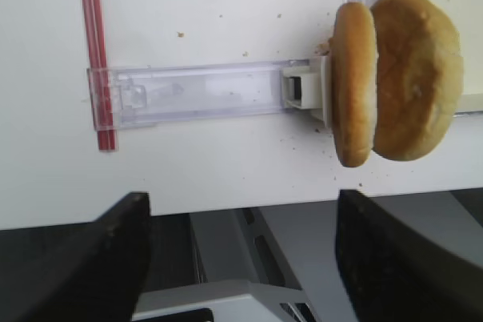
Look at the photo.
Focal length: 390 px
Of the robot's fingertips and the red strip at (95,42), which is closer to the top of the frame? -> the red strip at (95,42)
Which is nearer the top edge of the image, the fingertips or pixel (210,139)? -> pixel (210,139)
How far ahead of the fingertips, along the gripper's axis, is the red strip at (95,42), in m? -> about 0.144m
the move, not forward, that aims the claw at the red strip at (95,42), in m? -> left by 0.090m, up by 0.031m
